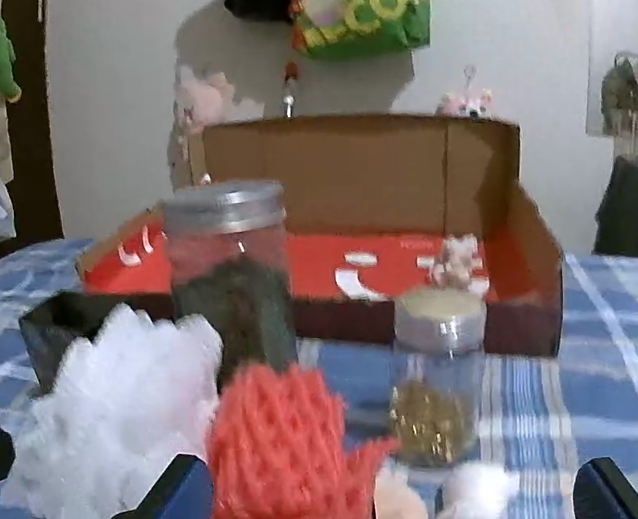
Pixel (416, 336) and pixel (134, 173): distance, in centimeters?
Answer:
I get 157.9 centimeters.
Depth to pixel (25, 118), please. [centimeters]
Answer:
Close to 148.0 centimeters.
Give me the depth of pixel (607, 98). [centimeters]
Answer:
Somewhere near 116.5 centimeters.
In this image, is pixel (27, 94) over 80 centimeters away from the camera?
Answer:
yep
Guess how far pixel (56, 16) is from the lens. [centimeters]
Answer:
147.8 centimeters from the camera.
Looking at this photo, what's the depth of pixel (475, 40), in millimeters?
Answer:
That's 1219 millimeters.
